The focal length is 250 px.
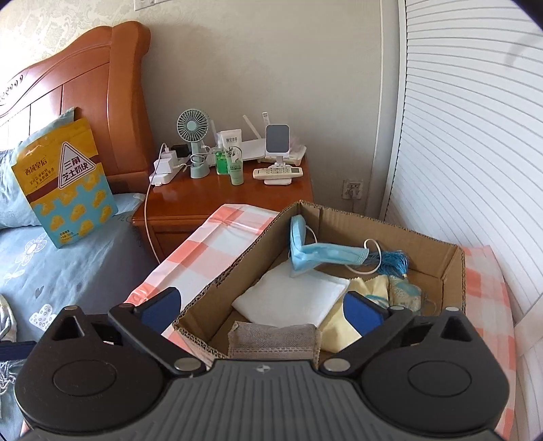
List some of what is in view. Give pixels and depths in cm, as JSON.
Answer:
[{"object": "yellow cloth", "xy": [339, 331], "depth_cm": 24.0}, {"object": "blue face mask", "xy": [319, 254], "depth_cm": 29.4}, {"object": "white folded cloth", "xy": [292, 300], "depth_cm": 28.7}]

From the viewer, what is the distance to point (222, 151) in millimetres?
709

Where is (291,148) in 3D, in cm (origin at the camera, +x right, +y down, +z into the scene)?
(9.4, -28.0, 80.3)

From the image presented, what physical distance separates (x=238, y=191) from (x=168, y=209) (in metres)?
0.191

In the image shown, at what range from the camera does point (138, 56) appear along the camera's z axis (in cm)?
58.8

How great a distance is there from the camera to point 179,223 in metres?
0.605

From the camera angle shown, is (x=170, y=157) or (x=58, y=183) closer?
(x=58, y=183)

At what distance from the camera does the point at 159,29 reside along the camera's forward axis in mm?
613

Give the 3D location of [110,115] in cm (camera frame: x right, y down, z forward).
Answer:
(-48.8, -37.7, 64.3)

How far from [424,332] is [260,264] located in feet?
0.844

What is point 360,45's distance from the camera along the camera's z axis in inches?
24.73

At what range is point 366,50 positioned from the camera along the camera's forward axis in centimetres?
63.6

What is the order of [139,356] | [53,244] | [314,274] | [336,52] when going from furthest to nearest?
[336,52] → [53,244] → [314,274] → [139,356]

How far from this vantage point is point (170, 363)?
55 millimetres

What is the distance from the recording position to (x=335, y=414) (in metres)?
0.037

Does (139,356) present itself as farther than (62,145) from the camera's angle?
No

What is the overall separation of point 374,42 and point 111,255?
40.86 inches

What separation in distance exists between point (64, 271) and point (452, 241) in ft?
3.177
